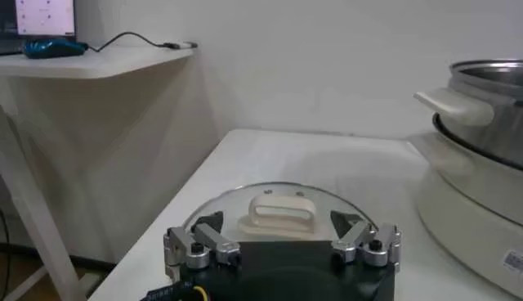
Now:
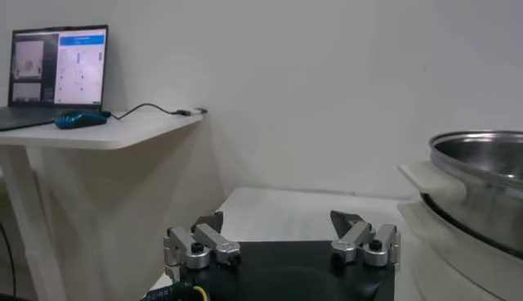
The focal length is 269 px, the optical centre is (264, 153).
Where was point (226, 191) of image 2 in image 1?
[221, 134]
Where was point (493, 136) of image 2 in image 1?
[515, 65]
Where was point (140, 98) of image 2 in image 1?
[119, 30]
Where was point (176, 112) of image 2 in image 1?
[163, 45]
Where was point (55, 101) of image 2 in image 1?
[20, 32]
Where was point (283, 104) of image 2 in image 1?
[281, 37]
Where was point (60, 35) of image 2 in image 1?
out of view
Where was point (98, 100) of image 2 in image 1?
[71, 30]
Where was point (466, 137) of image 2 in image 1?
[487, 67]
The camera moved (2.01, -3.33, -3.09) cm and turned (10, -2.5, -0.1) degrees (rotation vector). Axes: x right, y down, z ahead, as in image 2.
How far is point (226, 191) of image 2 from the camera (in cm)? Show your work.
Match in image 1: (221, 134)
Lens distortion: small
Without the rotation = (221, 134) rotated by (-10, 2.5, 0.1) degrees = (233, 181)
Parallax in y = 181 - 191 = -10 px
Pixels from centre = 181 - 153 = 28 px
Depth = (focal length * move down - pixels from centre * move ahead) / parallax = (269 * (-3.33) - 28 * (-3.09)) / (-10) = (-895.77 - (-86.52)) / (-10) = -809.25 / (-10) = 80.9 cm
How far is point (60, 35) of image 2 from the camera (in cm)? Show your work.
Match in image 1: out of view, so can't triangulate
Estimated depth ≈ 79.2 cm
